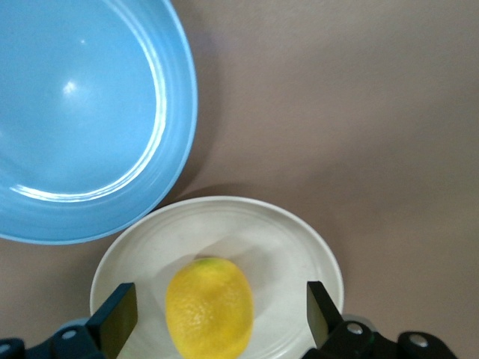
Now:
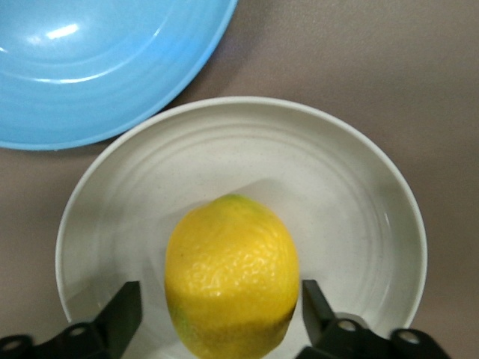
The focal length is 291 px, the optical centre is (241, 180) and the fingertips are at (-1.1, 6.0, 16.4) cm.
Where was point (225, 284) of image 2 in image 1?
[203, 321]
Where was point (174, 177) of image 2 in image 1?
[165, 241]
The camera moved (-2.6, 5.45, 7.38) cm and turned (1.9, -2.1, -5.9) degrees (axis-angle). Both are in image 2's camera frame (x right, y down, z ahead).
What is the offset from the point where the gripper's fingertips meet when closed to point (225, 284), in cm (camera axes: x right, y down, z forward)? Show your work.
Match in image 1: (203, 321)
Lens distortion: small
With the camera's turn undone = (203, 321) rotated by (-1.9, 2.1, 5.9) degrees = (198, 328)
Disparity in y = 328 - 284 = 44 px
Pixels from centre = 328 - 180 = 148 px
Depth = (focal length * move down - pixels from centre * move ahead) / disparity = (291 * 5.45 - 148 * 7.38) / 44 = (1585.95 - 1092.24) / 44 = 493.71 / 44 = 11.2 cm
Right of the camera = (x - centre x) * depth / focal length = (225 - 241) * 11.2 / 291 = -0.6 cm
Down from the camera = (y - centre y) * depth / focal length = (284 - 180) * 11.2 / 291 = 4.0 cm
Offset = (right, down, depth) - fingertips = (-0.6, 4.0, 11.2) - (-1.1, 6.0, 16.4) = (0.5, -2.0, -5.2) cm
Between the fingers? no
